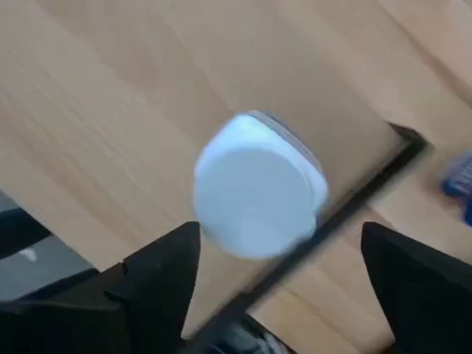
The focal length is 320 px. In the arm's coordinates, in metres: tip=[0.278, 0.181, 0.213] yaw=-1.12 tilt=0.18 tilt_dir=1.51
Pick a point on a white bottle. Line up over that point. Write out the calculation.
White bottle: pixel (260, 188)
Going straight down, the gripper lands at: (285, 233)
Error right in the picture ≈ -0.007 m
Error up in the picture ≈ 0.019 m
Picture right, in the arm's axes = (cos(yaw), sin(yaw)) = (cos(-1.12), sin(-1.12)) = (0.436, -0.900)
Picture up, in the arm's axes = (-sin(yaw), cos(yaw)) = (0.900, 0.436)
Move = error right * picture right + error up * picture up = -0.007 * (0.436, -0.900) + 0.019 * (0.900, 0.436) = (0.014, 0.015) m
Goal = tip + move = (0.278, 0.181) + (0.014, 0.015) = (0.292, 0.196) m
Distance to move = sqrt(0.014^2 + 0.015^2) = 0.021 m
Lined up before the move (within 0.02 m)? 0.021 >= 0.02, so no
